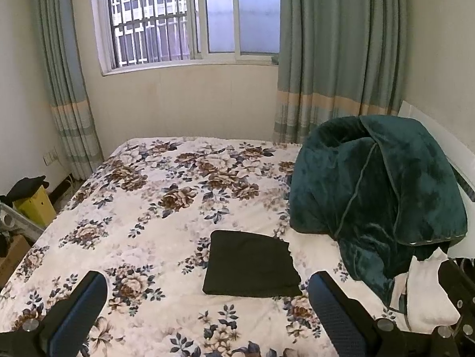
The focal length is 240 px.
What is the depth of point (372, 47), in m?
1.096
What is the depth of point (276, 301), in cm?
67.4
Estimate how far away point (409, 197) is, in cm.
67.8
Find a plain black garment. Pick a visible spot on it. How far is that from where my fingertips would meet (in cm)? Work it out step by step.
Where the fingertips would meet: at (206, 261), depth ≈ 13.1 cm
Plain black garment: at (247, 263), depth ≈ 79.7 cm
Forward = object depth - fingertip depth = 79.7 - 13.1 = 66.6 cm
Right of the fingertips ≈ 14.1 cm
Down from the fingertips ≈ 19.0 cm
Straight-line distance = √(forward² + right² + down²) = √(66.6² + 14.1² + 19.0²) = 70.7 cm
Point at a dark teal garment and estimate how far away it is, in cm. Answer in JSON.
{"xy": [374, 182], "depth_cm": 78.5}
